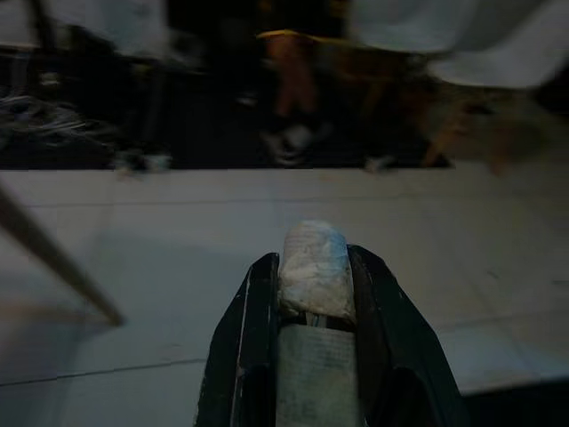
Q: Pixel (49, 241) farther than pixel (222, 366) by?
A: Just about 625 millimetres.
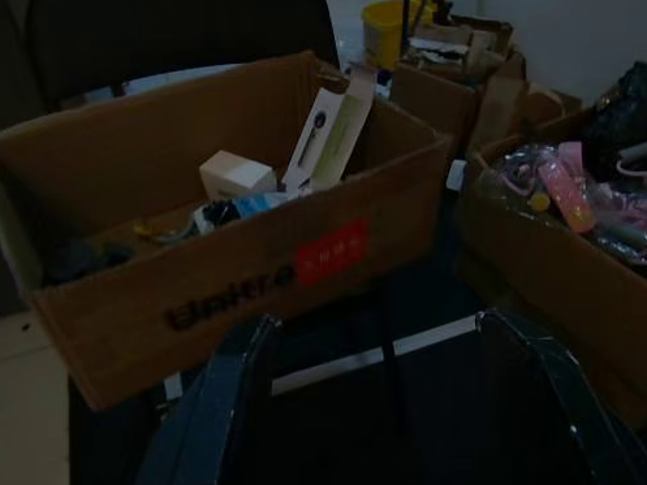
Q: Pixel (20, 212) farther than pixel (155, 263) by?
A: Just about 167 millimetres.
